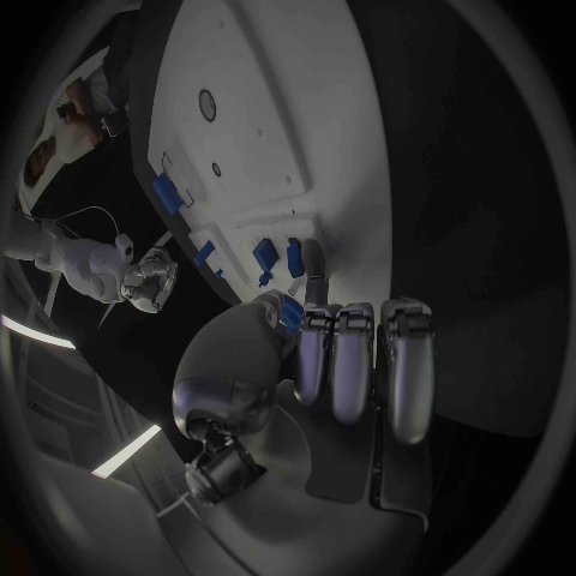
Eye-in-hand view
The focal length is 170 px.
Query: Along the optical axis, what's the offset from the white task board located at (x=288, y=109) to the spot at pixel (x=247, y=198)?
Result: Roughly 6.1 centimeters
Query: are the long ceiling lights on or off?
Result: The long ceiling lights are on.
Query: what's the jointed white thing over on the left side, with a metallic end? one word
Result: Robot
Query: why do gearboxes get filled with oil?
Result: The oil cuts friction and wear between the gear teeth and helps carry heat away.
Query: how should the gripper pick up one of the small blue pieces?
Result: gentle pinch with the fingertips
Query: The spot at pixel (x=335, y=132) or the spot at pixel (x=413, y=268): which one is farther away from the camera?
Result: The spot at pixel (x=413, y=268)
Query: Looking at this photo, is the spot at pixel (x=347, y=240) or the spot at pixel (x=251, y=232) farther from where the picture was taken?
Result: The spot at pixel (x=251, y=232)
